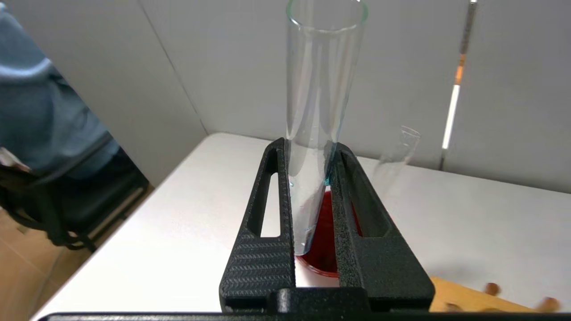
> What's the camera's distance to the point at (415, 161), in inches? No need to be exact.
About 15 in.
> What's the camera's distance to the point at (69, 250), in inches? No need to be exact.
About 59 in.
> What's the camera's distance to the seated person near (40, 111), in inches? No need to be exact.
About 31 in.
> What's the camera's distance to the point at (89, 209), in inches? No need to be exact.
About 35 in.
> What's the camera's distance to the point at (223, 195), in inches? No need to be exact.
About 17 in.
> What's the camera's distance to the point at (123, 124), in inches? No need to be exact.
About 29 in.
